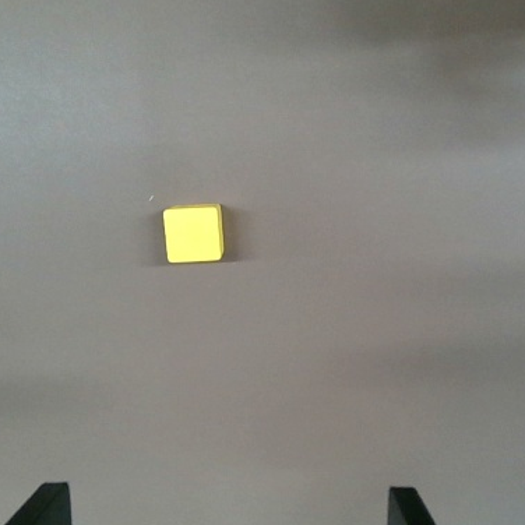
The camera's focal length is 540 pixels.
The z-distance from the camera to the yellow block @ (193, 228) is 49.6 cm.
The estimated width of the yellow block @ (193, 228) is 5.2 cm.
